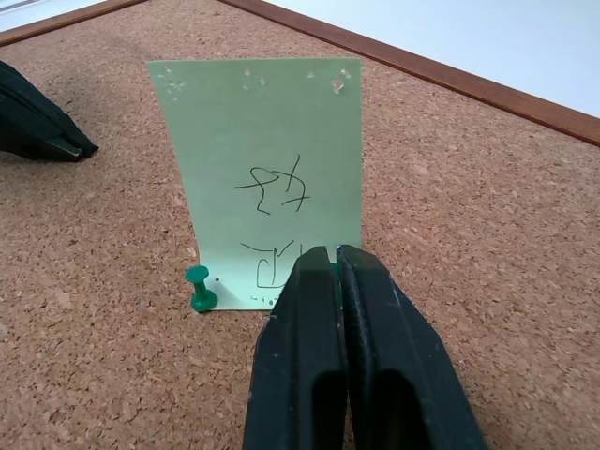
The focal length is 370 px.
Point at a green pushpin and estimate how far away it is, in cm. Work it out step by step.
Pixel: (199, 290)
Edges: (192, 266), (207, 311)
Apparent size = sqrt((207 - 192)**2 + (311 - 266)**2) = 47 px
Physical size ~ 1.4 cm
Depth = focal length * physical size / apparent size = 370 * 1.4 / 47 = 11.0 cm
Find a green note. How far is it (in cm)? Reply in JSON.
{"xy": [266, 179], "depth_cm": 10.3}
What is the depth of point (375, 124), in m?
0.167
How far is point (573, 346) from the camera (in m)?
0.098
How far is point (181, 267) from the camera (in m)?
0.120
